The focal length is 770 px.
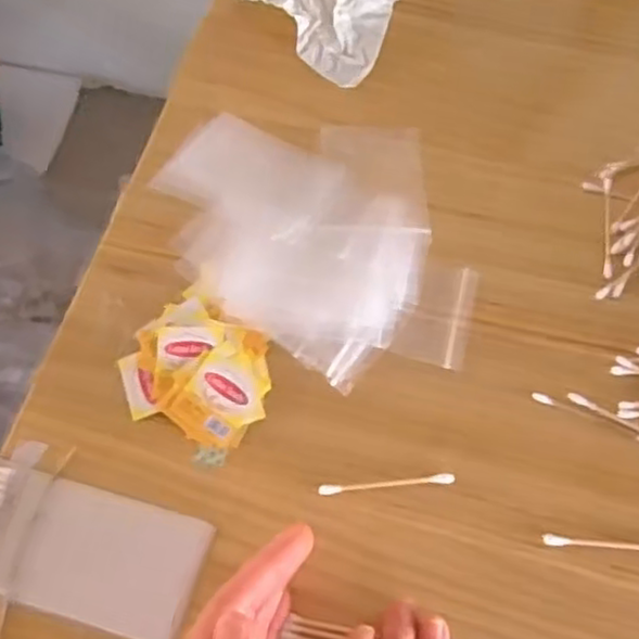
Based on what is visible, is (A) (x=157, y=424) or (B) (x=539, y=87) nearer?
(A) (x=157, y=424)

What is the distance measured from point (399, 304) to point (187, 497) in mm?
167

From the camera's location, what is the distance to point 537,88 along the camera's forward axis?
57.5 centimetres

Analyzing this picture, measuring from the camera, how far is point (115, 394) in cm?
46.7

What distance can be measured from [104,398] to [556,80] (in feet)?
1.32

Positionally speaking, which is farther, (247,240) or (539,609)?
(247,240)

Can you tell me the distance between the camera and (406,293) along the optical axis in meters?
0.47

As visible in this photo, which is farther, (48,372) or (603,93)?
(603,93)

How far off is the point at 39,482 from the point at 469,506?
9.64 inches

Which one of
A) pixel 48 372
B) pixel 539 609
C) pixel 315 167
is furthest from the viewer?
pixel 315 167

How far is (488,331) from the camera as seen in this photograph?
0.48m

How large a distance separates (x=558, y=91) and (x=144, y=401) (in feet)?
1.24

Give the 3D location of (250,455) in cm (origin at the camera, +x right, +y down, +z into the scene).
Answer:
(-4.0, 7.8, 45.0)

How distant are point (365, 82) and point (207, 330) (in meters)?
0.23

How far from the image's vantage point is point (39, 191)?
1.28 m

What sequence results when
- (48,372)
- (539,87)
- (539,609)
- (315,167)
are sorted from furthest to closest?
1. (539,87)
2. (315,167)
3. (48,372)
4. (539,609)

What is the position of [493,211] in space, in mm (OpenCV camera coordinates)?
(119, -75, 522)

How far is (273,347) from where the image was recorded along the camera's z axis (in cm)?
46.9

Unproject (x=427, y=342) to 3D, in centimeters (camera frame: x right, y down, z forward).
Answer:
(6.7, 1.4, 47.4)

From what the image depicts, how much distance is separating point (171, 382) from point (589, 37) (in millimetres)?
420

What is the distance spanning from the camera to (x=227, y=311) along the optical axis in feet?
1.55

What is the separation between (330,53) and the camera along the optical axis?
1.888ft

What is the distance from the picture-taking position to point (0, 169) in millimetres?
1240
